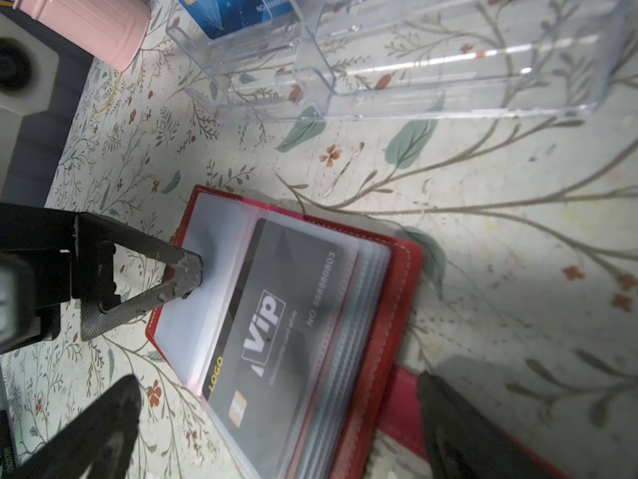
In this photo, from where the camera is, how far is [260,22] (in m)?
0.158

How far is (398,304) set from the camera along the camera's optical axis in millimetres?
108

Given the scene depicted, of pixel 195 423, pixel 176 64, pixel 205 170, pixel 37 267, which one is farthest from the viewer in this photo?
pixel 176 64

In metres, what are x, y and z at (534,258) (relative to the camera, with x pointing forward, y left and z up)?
(0.097, -0.064, -0.005)

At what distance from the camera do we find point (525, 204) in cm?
10.1

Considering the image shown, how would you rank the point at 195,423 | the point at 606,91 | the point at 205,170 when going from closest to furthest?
the point at 606,91, the point at 195,423, the point at 205,170

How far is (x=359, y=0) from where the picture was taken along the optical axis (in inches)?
6.09

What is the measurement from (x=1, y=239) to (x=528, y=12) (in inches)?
8.55

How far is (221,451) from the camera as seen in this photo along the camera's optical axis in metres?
0.146

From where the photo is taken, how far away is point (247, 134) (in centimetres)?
18.5

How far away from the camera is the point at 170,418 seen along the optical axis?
0.172 m

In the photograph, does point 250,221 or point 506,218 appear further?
point 250,221

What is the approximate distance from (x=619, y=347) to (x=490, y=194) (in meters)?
0.048

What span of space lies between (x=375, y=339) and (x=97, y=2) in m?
0.432

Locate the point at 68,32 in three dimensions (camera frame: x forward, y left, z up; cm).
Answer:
(30.2, 29.2, 22.5)

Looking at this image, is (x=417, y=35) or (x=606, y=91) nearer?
(x=606, y=91)

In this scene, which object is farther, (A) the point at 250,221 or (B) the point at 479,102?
(A) the point at 250,221

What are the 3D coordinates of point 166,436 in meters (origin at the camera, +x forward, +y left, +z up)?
(0.170, 0.090, -0.108)

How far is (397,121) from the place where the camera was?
130mm

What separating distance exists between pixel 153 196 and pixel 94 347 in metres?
0.136

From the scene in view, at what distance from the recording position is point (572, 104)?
0.325 ft

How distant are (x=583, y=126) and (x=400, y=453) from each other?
0.111 meters

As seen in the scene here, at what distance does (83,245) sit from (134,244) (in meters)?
0.030
